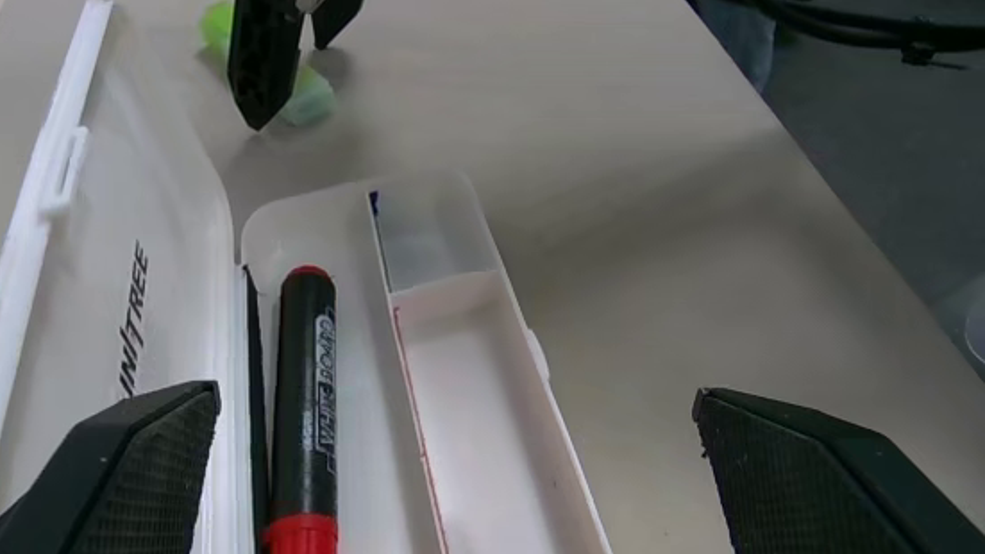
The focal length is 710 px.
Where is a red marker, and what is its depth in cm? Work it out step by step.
Position in the image: (299, 535)
Endpoints: (274, 462), (335, 462)
Size in the image = 335 - 274 = 61 px
True size ≈ 1.4 cm
Depth = focal length × true size / size in the image = 710 × 1.4 / 61 = 16.3 cm
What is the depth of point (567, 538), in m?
0.152
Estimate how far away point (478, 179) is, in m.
0.239
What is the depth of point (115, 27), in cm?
16.1
